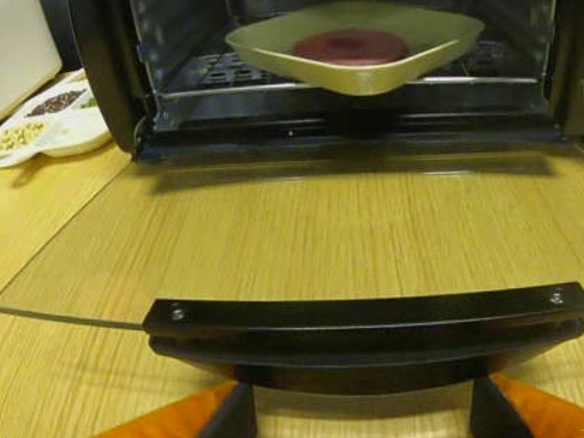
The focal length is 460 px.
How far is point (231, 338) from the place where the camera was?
118 millimetres

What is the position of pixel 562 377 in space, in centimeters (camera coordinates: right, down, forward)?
(9.7, 7.0, 13.6)

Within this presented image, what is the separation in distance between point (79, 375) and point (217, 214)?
12.0 centimetres

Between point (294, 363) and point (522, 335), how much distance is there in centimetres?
6.3

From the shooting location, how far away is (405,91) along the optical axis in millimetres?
235

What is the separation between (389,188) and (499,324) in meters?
0.144

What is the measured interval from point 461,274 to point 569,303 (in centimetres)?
8.3

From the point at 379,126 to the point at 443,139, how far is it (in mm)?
36

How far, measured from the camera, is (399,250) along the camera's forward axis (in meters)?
0.203

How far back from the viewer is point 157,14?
242 millimetres

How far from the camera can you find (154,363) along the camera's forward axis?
0.172 meters

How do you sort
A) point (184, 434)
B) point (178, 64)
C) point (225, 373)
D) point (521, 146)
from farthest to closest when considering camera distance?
point (178, 64)
point (521, 146)
point (225, 373)
point (184, 434)

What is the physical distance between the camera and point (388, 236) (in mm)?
211

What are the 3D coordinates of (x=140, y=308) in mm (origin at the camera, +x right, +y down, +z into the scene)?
(-70, 47, 197)

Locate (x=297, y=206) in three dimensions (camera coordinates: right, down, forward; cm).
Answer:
(0.3, -0.7, 23.9)

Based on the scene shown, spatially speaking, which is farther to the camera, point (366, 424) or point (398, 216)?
point (398, 216)

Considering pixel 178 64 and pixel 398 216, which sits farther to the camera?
pixel 178 64

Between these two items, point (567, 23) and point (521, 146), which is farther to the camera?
point (521, 146)

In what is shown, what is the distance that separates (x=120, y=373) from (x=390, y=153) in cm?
19.4

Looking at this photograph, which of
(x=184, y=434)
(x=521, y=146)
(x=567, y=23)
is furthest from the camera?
(x=521, y=146)

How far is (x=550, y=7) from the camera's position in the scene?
18.5 cm

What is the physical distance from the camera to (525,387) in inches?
4.75

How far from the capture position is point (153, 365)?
17.2cm
